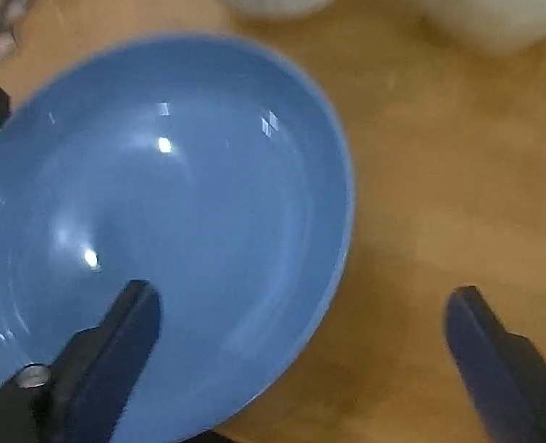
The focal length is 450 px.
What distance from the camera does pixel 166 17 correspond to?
27.8 cm

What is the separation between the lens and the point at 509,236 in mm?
167

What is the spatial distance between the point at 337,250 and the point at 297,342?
0.033m

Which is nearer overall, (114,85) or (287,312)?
(287,312)

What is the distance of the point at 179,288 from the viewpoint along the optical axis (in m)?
0.179

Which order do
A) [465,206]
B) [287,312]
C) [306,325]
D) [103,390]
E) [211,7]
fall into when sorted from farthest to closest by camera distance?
1. [211,7]
2. [465,206]
3. [287,312]
4. [306,325]
5. [103,390]

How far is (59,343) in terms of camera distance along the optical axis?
6.92 inches

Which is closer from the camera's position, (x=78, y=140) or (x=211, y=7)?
(x=78, y=140)

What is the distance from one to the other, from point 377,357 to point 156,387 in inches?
3.28

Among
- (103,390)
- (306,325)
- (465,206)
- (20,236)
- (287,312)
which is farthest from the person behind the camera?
(20,236)

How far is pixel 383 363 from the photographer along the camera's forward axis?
0.513 feet

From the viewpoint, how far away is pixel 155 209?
7.85 inches

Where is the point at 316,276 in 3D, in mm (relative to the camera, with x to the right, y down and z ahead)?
(15, 19, 151)

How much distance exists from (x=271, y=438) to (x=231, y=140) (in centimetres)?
13.0

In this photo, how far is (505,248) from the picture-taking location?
165 mm

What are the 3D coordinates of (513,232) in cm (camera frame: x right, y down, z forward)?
(10.0, 0.7, 16.7)

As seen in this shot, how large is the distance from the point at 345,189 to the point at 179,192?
0.268 feet

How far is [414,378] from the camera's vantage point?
0.151 meters

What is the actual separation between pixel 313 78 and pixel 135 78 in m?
0.097

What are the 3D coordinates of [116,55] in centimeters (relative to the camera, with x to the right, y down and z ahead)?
(-8.7, -8.8, 22.2)

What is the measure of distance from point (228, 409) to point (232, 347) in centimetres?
3.3

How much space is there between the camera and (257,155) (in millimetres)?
197

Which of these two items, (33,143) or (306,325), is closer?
(306,325)
